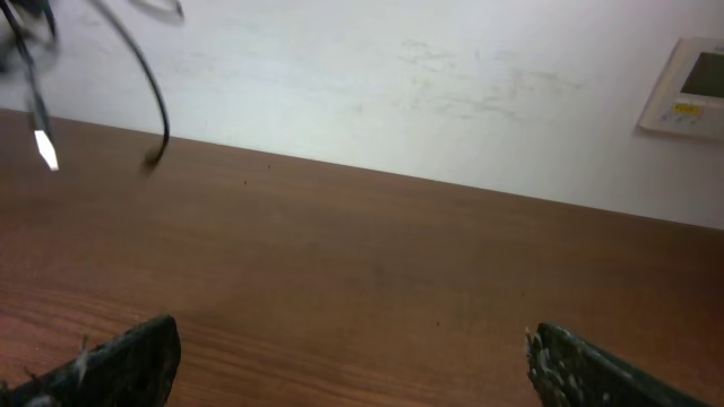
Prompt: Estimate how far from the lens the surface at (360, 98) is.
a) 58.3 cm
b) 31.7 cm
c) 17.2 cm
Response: a)

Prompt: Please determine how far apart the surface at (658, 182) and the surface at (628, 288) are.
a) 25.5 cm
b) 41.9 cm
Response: a)

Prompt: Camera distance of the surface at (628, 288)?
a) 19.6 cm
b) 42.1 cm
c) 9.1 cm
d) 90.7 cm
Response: b)

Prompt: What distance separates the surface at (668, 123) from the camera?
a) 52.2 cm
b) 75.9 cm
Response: a)

